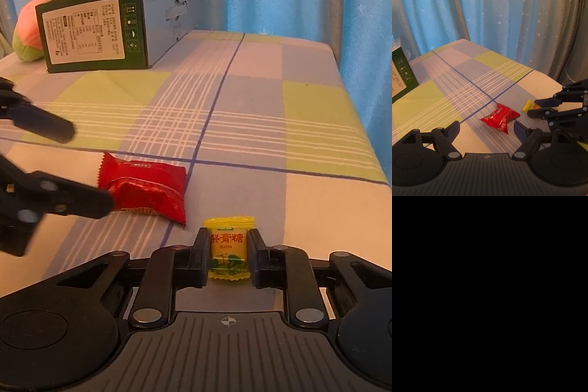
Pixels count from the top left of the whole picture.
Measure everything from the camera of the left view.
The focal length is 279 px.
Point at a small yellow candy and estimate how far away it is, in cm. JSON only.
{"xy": [229, 248], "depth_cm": 13.0}
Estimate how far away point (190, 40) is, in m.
0.470
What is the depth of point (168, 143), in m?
0.244
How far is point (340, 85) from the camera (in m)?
0.344
